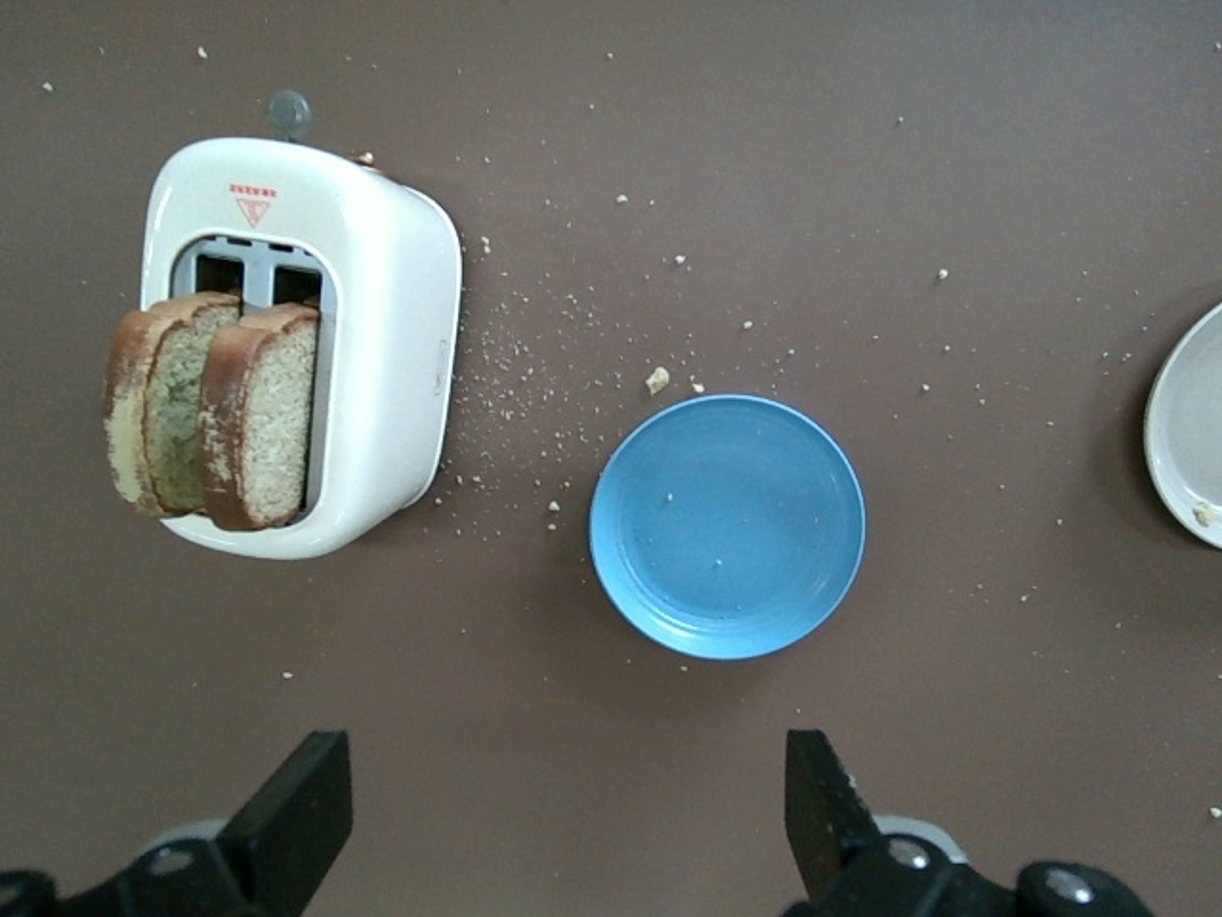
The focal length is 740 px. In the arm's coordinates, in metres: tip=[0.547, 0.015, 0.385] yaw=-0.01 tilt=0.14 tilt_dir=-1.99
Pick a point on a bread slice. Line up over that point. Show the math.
Bread slice: at (256, 396)
Where the gripper would land: (631, 443)
Gap right in the image ≈ -0.161 m
Gap up in the image ≈ 0.058 m
Image right, in the arm's axes = (cos(yaw), sin(yaw)) = (cos(-0.01), sin(-0.01)) = (1.000, -0.010)
Image up, in the arm's axes = (-sin(yaw), cos(yaw)) = (0.010, 1.000)
Move = gap right · image right + gap up · image up = -0.161 · (1.000, -0.010) + 0.058 · (0.010, 1.000) = (-0.160, 0.060) m
Target = tip + move = (0.547, 0.015) + (-0.160, 0.060) = (0.387, 0.075) m
Distance to move = √((-0.160)² + 0.060²) = 0.171 m
Lined up to begin with (within 0.02 m)? 0.171 ≥ 0.02, so no
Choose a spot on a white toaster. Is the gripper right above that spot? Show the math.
White toaster: at (277, 220)
Where the gripper would land: (631, 443)
Gap right in the image ≈ -0.170 m
Gap up in the image ≈ 0.141 m
Image right, in the arm's axes = (cos(yaw), sin(yaw)) = (cos(-0.01), sin(-0.01)) = (1.000, -0.010)
Image up, in the arm's axes = (-sin(yaw), cos(yaw)) = (0.010, 1.000)
Move = gap right · image right + gap up · image up = -0.170 · (1.000, -0.010) + 0.141 · (0.010, 1.000) = (-0.169, 0.143) m
Target = tip + move = (0.547, 0.015) + (-0.169, 0.143) = (0.378, 0.158) m
Distance to move = √((-0.169)² + 0.143²) = 0.221 m
Lined up (within 0.02 m)? 0.221 ≥ 0.02, so no
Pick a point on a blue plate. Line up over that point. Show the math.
Blue plate: at (728, 514)
Where the gripper would land: (631, 443)
Gap right in the image ≈ 0.072 m
Gap up in the image ≈ -0.057 m
Image right, in the arm's axes = (cos(yaw), sin(yaw)) = (cos(-0.01), sin(-0.01)) = (1.000, -0.010)
Image up, in the arm's axes = (-sin(yaw), cos(yaw)) = (0.010, 1.000)
Move = gap right · image right + gap up · image up = 0.072 · (1.000, -0.010) + (-0.057) · (0.010, 1.000) = (0.071, -0.058) m
Target = tip + move = (0.547, 0.015) + (0.071, -0.058) = (0.618, -0.043) m
Distance to move = √(0.071² + (-0.058)²) = 0.092 m
Lined up to begin with (within 0.02 m)? 0.092 ≥ 0.02, so no
